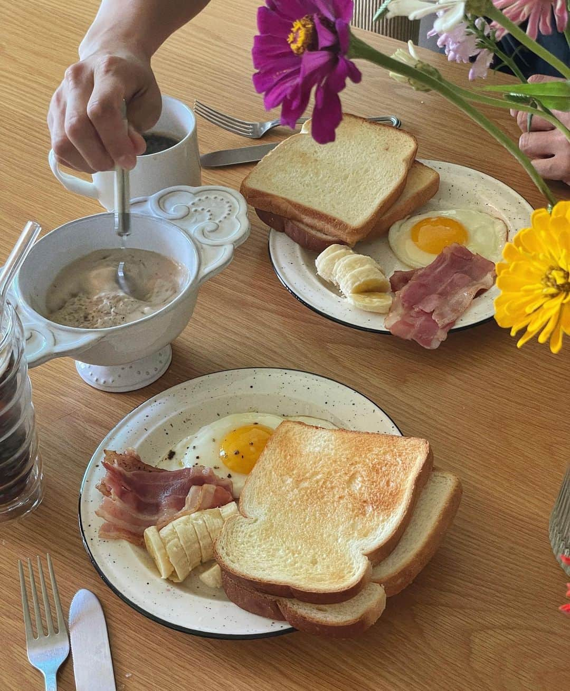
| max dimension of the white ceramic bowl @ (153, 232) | 8 inches |
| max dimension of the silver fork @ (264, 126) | 8 inches |
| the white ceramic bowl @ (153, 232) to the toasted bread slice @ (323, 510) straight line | 11 inches |
